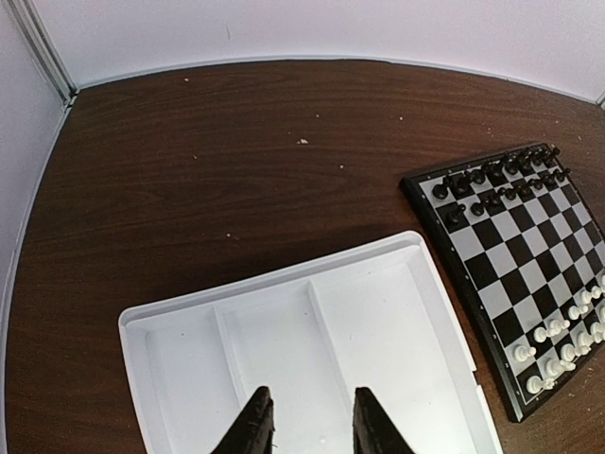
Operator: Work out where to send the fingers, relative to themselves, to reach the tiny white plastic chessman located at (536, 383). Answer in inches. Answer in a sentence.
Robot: For the tool tip to get to the tiny white plastic chessman located at (536, 383), move it 8.6 in to the right, 5.5 in down and 3.7 in forward.
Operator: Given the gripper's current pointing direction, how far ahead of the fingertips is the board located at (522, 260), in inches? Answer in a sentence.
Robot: The approach-axis offset between the TCP and the board located at (522, 260) is 7.8 in.
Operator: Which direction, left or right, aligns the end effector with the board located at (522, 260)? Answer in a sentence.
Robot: To bring the tool in line with the board located at (522, 260), nudge it right.
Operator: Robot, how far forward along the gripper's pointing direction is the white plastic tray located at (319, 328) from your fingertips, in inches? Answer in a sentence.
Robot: In the pointing direction, the distance still to close between the jaws and the white plastic tray located at (319, 328) is 5.8 in.
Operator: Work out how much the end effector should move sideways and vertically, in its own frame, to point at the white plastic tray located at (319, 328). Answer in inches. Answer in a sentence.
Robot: It's 0.2 in to the right and 3.8 in down in the gripper's frame.
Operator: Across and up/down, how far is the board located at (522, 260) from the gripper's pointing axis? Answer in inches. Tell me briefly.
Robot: Move 8.9 in to the right and 2.3 in down.
